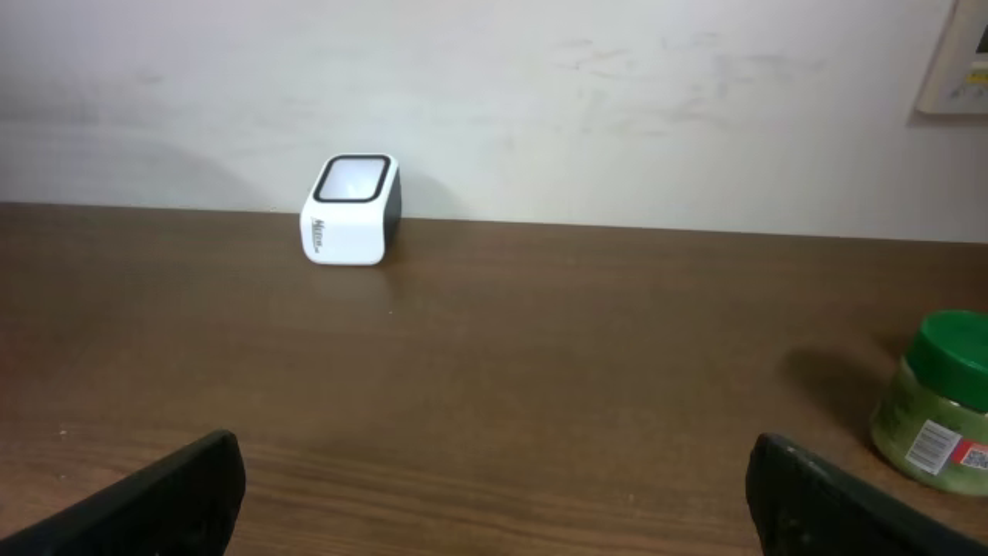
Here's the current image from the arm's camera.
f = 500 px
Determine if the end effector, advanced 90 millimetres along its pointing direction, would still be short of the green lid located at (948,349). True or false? True.
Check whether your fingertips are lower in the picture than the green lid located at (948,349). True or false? True.
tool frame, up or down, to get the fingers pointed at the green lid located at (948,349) down
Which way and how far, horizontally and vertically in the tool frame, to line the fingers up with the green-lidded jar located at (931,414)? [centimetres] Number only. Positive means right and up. (23.9, -10.9)
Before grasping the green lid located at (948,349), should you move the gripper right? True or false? True.
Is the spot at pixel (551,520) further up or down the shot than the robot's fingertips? Down.
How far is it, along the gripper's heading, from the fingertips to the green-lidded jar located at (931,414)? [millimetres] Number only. 144
